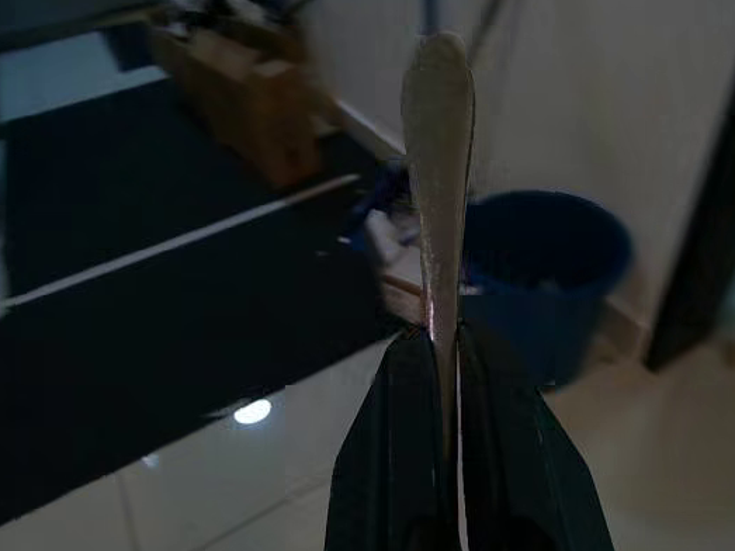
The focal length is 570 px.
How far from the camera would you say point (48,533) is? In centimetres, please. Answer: 90.3 centimetres.
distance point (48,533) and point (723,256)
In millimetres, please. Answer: 1112 millimetres.
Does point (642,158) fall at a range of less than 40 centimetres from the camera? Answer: No.
